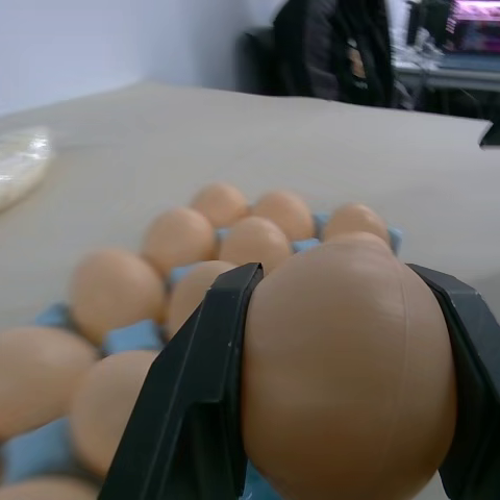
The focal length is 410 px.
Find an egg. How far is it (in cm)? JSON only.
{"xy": [27, 370], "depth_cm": 13.9}
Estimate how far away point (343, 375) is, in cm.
6.2
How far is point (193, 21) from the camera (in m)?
0.852
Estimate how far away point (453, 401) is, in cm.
6.5
